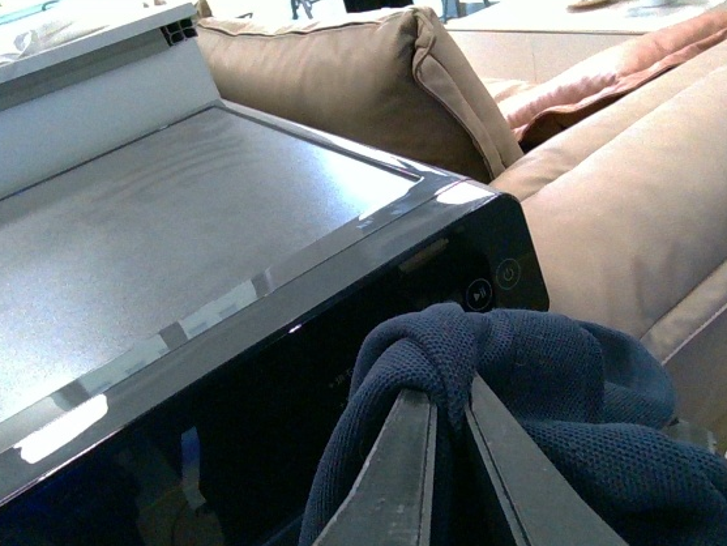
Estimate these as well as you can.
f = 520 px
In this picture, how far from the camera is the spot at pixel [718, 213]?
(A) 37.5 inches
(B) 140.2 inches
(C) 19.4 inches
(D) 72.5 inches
(C) 19.4 inches
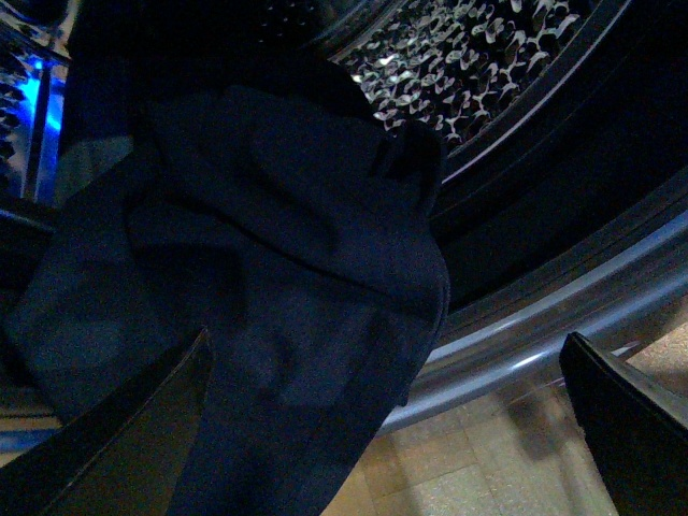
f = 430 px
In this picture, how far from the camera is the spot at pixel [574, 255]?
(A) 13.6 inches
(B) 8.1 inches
(B) 8.1 inches
